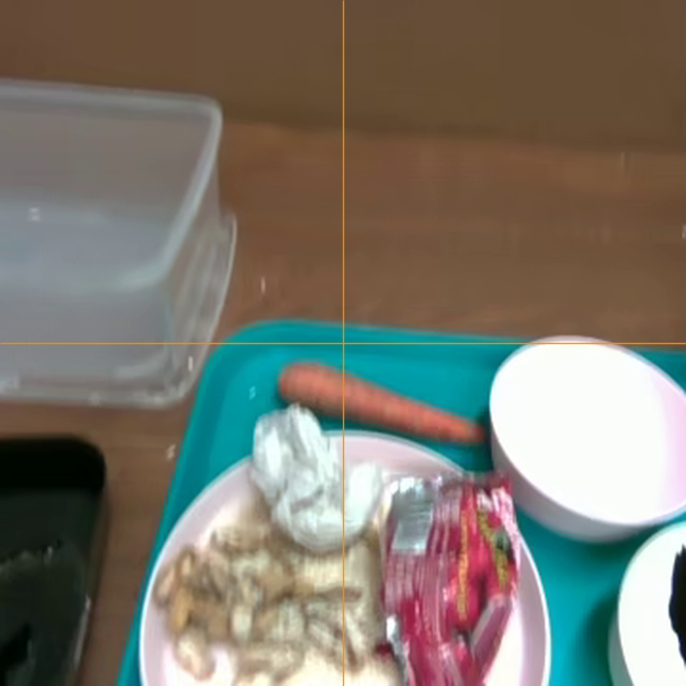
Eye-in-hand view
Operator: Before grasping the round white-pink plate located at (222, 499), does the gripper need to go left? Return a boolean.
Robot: True
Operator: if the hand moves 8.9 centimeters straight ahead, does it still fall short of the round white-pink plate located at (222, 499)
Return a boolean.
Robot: True
